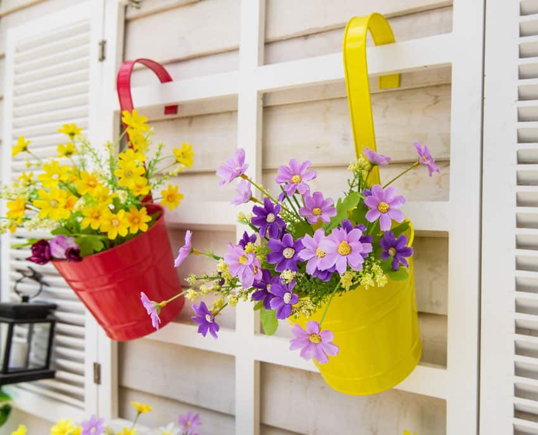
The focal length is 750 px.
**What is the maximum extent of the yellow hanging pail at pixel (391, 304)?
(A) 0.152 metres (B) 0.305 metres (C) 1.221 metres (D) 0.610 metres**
(B)

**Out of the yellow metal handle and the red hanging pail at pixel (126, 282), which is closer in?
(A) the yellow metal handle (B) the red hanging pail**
(A)

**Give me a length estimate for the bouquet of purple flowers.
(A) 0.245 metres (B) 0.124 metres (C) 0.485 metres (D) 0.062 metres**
(A)

